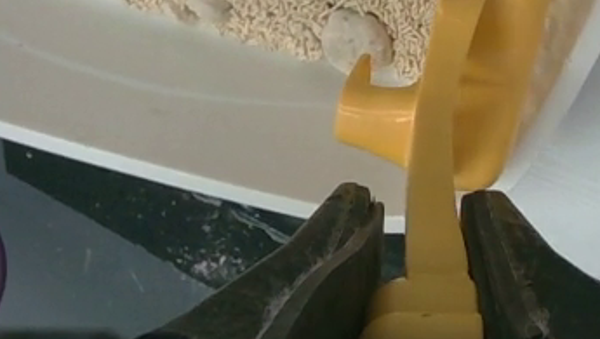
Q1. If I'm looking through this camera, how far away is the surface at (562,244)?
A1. Roughly 0.330 meters.

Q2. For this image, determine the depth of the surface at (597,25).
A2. Roughly 0.196 meters.

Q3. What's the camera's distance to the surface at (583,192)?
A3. Roughly 0.311 meters.

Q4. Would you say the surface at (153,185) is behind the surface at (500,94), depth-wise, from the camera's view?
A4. Yes.

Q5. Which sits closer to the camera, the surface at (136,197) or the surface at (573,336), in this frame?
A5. The surface at (573,336).

